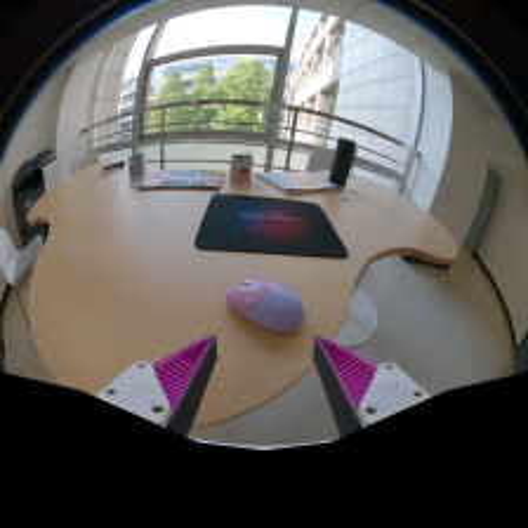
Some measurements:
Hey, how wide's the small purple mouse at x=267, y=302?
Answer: I'd say 5.1 cm.
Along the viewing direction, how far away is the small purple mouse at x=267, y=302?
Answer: 23.3 cm, roughly.
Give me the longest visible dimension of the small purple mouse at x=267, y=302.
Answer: Probably 8.8 cm.
